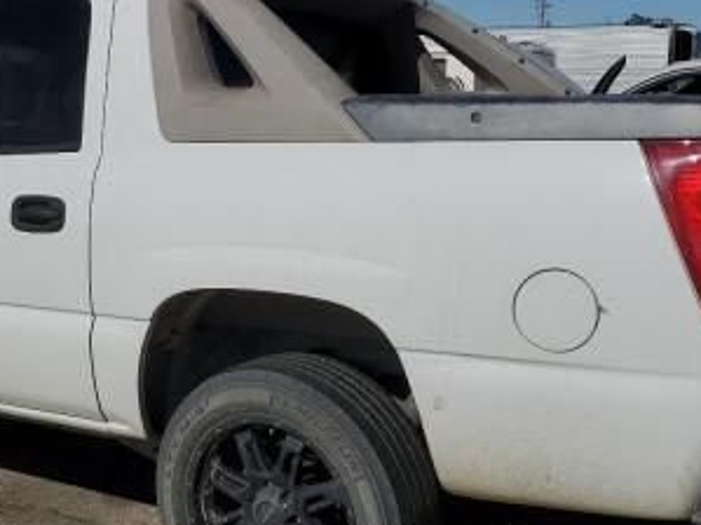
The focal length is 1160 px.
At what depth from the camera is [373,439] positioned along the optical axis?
9.80 feet

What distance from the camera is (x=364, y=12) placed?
176 inches

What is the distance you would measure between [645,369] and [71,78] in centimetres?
195

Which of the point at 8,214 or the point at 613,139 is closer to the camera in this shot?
the point at 613,139

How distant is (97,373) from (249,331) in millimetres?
501

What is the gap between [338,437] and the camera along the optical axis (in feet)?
9.87

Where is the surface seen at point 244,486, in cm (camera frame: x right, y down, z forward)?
(-30, 64, 327)

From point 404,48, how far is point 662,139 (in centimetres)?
216

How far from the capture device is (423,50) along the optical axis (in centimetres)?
473

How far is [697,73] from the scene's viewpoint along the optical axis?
8.65 metres

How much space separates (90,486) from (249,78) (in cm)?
195

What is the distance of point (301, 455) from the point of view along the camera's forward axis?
318cm

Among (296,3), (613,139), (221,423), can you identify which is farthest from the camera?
(296,3)

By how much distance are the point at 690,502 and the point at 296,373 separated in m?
1.03

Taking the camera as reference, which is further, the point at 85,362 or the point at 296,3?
the point at 296,3

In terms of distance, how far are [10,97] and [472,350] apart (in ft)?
5.97

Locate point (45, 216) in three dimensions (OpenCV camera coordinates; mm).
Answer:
(-930, -141, 3478)

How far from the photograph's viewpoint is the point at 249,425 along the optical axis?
3195 mm

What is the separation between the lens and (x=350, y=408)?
3.02m

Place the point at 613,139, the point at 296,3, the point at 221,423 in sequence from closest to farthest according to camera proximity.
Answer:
the point at 613,139
the point at 221,423
the point at 296,3

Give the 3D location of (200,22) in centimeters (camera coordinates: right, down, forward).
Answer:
(-45, -71, 344)

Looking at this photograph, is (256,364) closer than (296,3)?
Yes

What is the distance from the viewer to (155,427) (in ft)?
11.6
